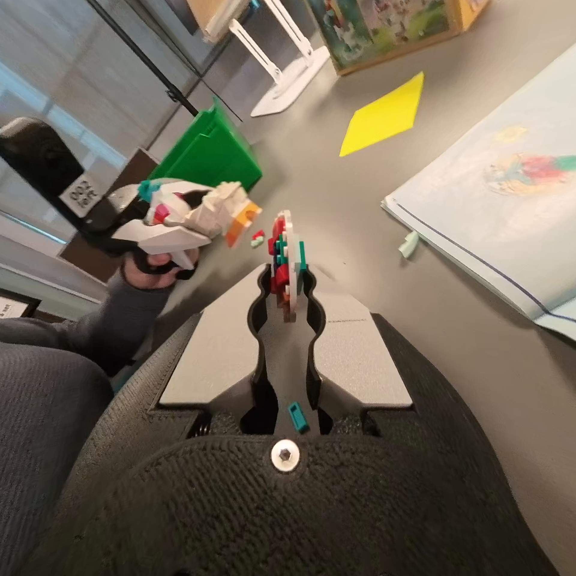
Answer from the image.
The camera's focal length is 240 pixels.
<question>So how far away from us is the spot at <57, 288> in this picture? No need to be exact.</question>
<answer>about 103 in</answer>
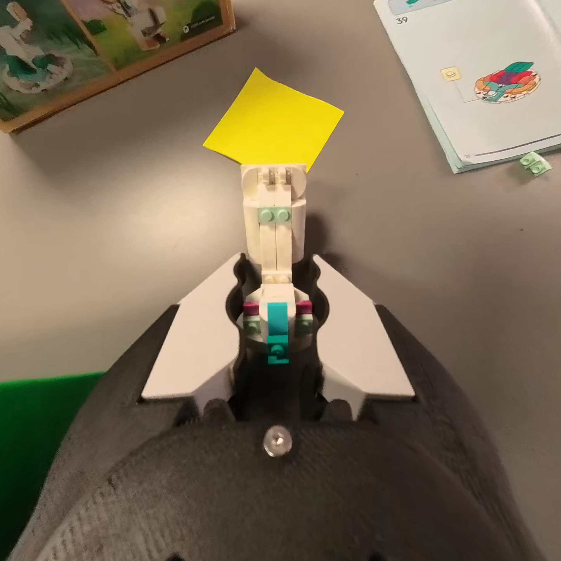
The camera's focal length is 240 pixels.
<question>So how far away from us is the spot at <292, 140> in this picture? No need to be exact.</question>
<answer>about 7 in</answer>
